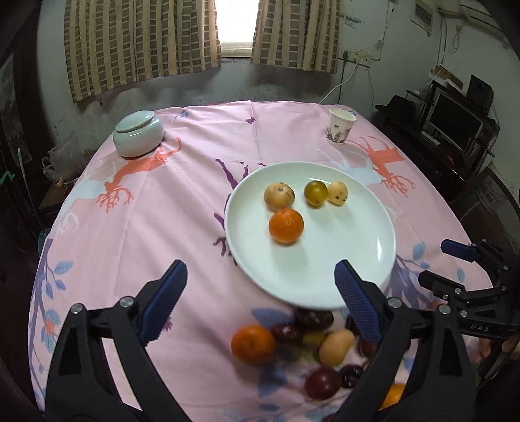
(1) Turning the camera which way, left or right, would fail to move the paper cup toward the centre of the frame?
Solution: Left.
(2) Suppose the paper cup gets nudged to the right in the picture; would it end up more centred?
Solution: No.
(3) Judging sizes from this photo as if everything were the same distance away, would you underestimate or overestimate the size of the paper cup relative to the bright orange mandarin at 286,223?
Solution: Underestimate.
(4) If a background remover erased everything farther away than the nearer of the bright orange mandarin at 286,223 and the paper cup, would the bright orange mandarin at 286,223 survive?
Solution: Yes.
